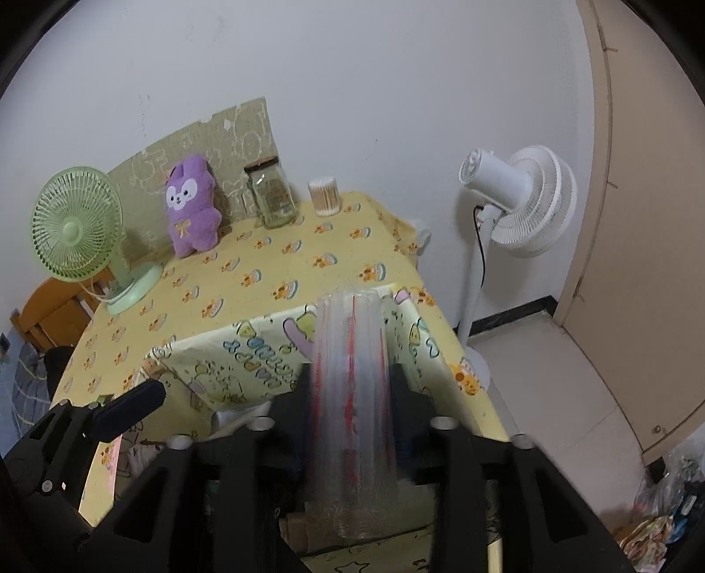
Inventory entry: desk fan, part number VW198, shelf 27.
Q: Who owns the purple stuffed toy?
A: I can't tell who owns it from the photo.
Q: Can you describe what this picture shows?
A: A black gripper holds a clear plastic item with red lines over a patterned open container on a table with a yellow cloth, where a green fan, a purple plush toy and a glass jar also sit, while a white fan stands near a door.
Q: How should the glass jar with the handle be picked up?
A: Grip it gently but firmly around the body and keep it upright, since glass can break if dropped.
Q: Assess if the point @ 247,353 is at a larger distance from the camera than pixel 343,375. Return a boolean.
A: true
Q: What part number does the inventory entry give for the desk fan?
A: The part number given is VW198.
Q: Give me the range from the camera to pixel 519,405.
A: The depth of pixel 519,405 is 33.2 inches.
